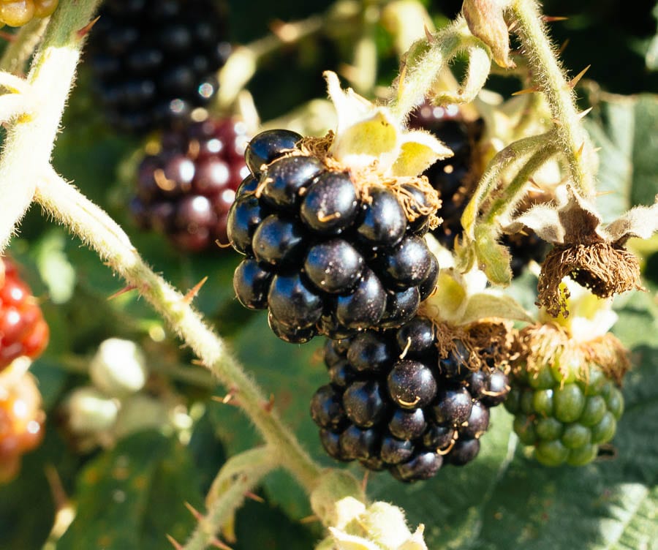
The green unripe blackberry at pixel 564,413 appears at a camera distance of 13.2 cm.
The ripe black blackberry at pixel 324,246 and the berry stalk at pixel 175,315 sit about 2.3 cm from each other.
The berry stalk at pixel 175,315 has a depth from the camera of 12.6 cm.
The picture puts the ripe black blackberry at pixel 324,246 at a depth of 11.1 cm.
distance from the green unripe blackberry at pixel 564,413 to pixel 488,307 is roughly 1.5 cm
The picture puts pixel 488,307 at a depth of 12.8 cm.
